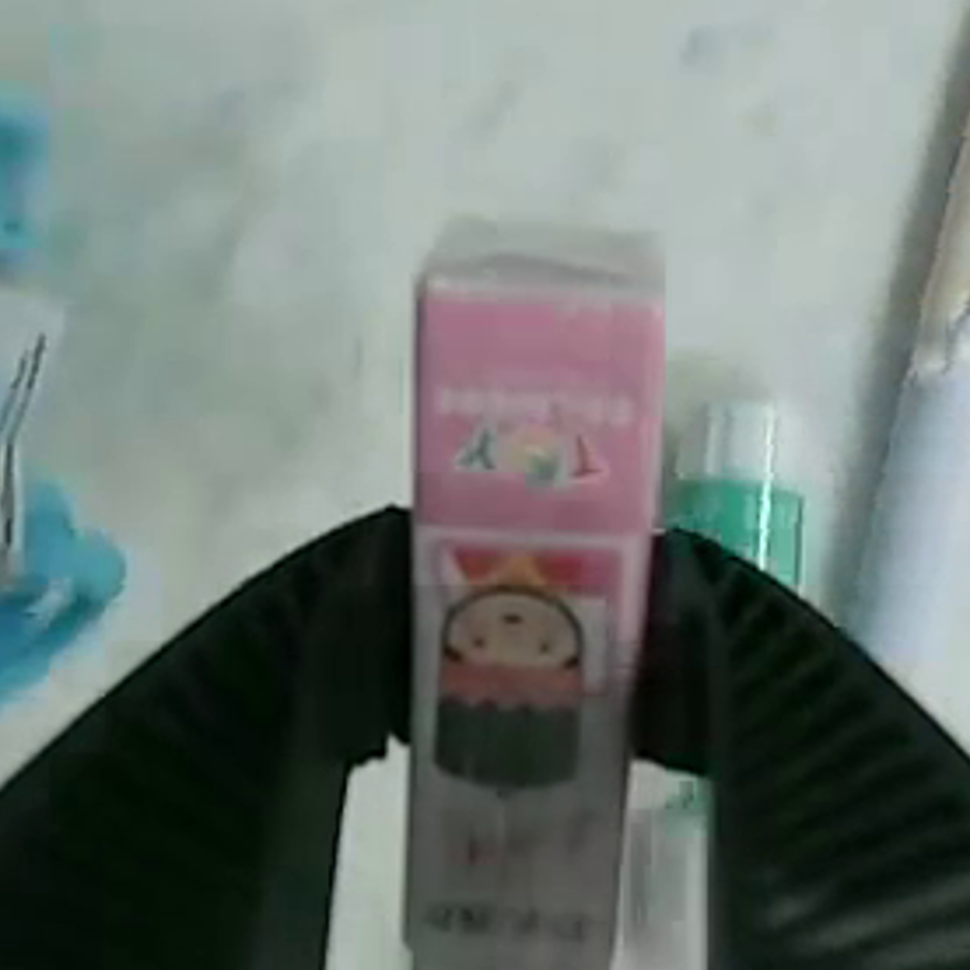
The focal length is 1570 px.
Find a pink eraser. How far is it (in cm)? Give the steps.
Location: (541, 397)
Edges: (415, 628), (639, 634)
Size in pixels = √((639 − 415)² + (634 − 628)²) = 224 px
True size ≈ 1.8 cm
Depth = focal length × true size ÷ size in pixels = 1570 × 1.8 ÷ 224 = 12.6 cm
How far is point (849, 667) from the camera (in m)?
0.117
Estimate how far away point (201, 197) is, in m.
0.265
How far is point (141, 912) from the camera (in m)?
0.091
